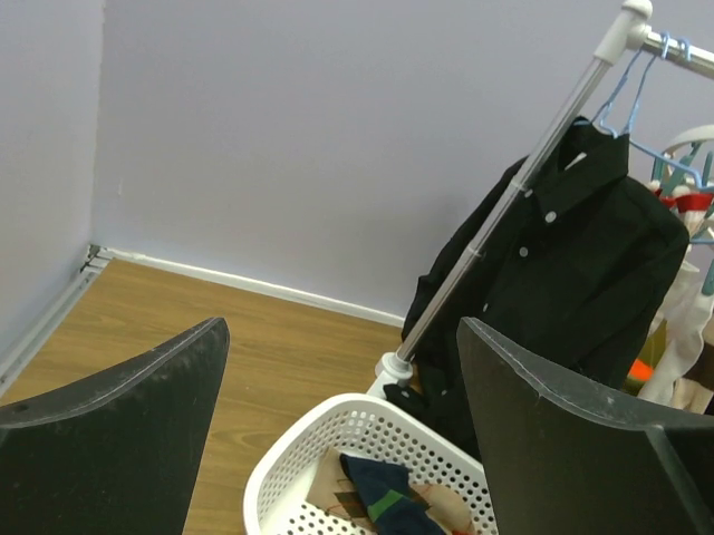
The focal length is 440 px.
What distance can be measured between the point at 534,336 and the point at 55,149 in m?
0.62

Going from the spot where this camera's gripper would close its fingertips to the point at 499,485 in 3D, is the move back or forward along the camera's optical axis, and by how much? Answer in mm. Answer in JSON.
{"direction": "back", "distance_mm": 40}

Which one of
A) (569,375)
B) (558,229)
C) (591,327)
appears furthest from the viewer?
(558,229)

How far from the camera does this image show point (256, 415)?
556 mm

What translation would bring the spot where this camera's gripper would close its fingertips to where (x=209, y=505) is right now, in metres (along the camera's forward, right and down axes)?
(0.292, -0.147, 0.218)

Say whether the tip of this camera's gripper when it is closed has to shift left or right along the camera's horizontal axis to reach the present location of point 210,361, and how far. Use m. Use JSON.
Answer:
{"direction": "left", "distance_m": 0.039}

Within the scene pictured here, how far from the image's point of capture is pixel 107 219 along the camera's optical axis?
2.437ft

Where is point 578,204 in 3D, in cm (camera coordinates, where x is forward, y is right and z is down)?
(44.9, 22.6, -7.1)

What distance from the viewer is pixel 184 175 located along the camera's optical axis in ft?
2.35

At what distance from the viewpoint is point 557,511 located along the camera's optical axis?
77 millimetres

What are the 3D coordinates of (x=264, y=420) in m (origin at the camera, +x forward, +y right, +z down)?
(0.554, -0.121, 0.188)

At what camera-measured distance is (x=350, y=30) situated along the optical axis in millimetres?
632

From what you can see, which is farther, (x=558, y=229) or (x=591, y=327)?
(x=558, y=229)

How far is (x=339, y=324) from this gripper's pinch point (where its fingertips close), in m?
0.65

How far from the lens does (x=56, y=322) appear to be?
577mm

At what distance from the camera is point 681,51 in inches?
17.37

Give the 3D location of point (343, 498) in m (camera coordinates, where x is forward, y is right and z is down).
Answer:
(0.483, -0.019, 0.251)

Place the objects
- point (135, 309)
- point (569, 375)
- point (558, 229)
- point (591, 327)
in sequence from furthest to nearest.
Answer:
point (135, 309), point (558, 229), point (591, 327), point (569, 375)

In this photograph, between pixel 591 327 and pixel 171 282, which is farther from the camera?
pixel 171 282

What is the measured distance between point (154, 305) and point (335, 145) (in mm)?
381

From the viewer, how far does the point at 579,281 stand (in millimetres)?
424

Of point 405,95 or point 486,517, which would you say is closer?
point 486,517

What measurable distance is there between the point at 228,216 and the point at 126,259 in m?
0.19

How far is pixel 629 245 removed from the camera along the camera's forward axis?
388 mm

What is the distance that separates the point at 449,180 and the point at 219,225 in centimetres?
41.0

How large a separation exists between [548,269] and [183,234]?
59.7 centimetres

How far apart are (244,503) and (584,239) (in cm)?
40.7
